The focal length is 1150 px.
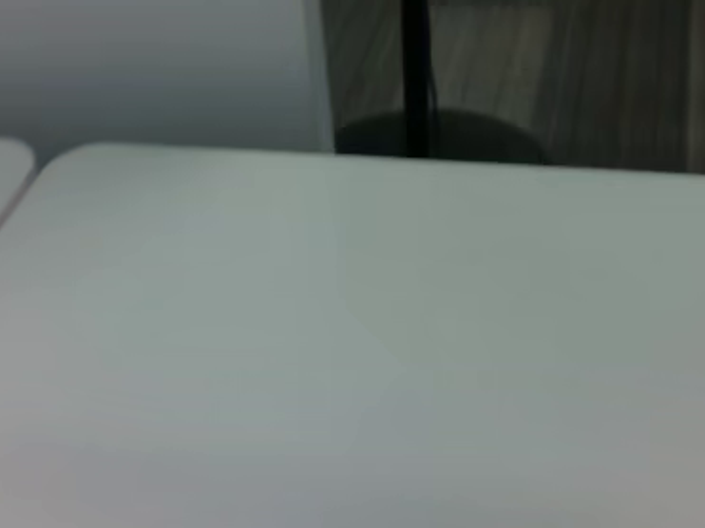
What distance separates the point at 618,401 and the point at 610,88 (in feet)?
4.11

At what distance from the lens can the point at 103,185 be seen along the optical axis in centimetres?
62.5

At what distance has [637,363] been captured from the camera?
0.48 meters

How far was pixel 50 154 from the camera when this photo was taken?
2.318ft

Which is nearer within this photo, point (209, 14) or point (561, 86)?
point (209, 14)

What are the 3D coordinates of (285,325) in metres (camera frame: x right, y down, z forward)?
(-0.030, 0.028, 0.524)

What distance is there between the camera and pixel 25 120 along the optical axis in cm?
69.5

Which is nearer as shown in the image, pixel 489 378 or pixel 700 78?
pixel 489 378

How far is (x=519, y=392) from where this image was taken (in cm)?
47.9

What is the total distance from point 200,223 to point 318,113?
0.377ft

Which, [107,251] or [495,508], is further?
[107,251]

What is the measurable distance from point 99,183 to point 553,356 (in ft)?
0.89

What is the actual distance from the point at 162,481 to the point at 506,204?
0.22 meters

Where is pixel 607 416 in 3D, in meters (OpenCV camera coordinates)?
(0.099, 0.059, 0.464)

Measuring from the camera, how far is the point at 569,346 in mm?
495

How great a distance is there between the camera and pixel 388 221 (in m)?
0.57

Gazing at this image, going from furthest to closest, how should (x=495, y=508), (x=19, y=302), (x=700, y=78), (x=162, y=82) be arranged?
(x=700, y=78), (x=162, y=82), (x=19, y=302), (x=495, y=508)

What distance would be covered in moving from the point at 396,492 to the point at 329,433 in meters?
0.04

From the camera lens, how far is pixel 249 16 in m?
0.63

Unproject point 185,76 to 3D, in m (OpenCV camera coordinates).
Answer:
(-0.096, -0.108, 0.658)

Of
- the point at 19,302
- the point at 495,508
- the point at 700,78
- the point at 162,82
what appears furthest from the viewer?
the point at 700,78

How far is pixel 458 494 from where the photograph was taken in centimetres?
44.4

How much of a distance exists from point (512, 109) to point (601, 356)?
119.1 cm
